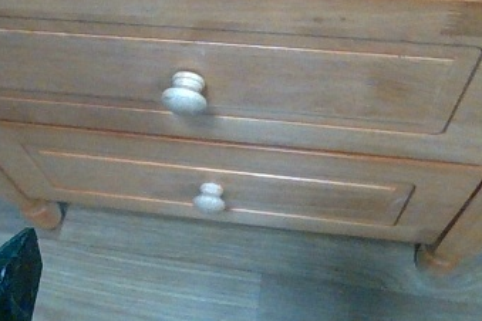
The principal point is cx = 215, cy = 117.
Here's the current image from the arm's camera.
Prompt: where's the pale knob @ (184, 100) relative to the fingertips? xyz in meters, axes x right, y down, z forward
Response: (-0.025, -0.032, 0.206)

